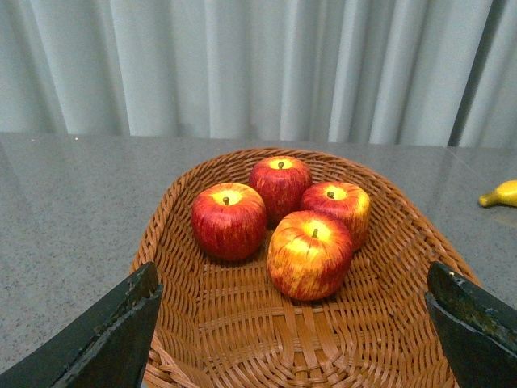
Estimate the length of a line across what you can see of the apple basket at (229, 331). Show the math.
Actual size ≈ 23.8 cm
Opposite edges: (132, 267), (468, 267)
Apparent size = 468 − 132 = 336 px
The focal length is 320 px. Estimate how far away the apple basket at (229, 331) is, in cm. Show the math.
Distance from the camera = focal length × actual size ÷ apparent size = 320 × 23.8 ÷ 336 = 22.7 cm
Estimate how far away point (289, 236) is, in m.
0.252
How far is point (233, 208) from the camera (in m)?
0.283
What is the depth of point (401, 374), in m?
0.214
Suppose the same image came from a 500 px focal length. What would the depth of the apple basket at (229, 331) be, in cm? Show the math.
Distance from the camera = focal length × actual size ÷ apparent size = 500 × 23.8 ÷ 336 = 35.4 cm
